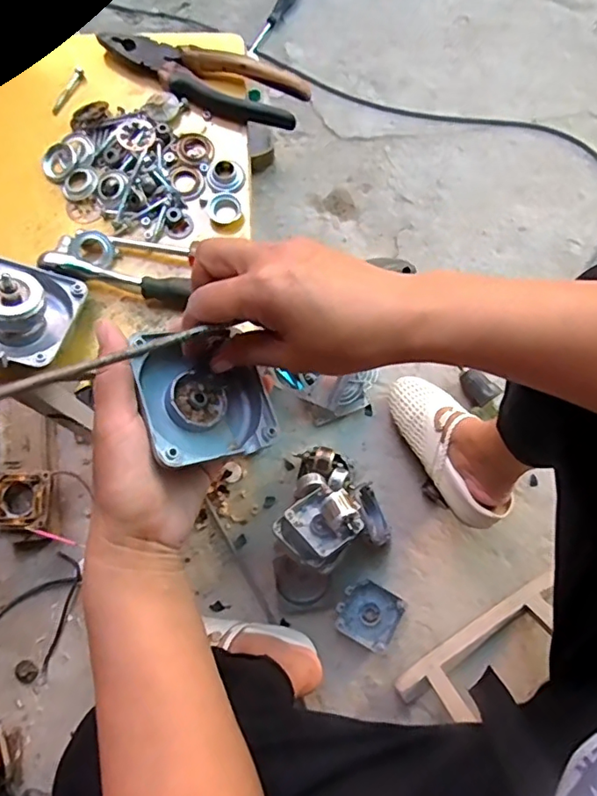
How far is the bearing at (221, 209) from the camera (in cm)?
45.0
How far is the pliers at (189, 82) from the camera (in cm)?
47.7
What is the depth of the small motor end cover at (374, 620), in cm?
79.1
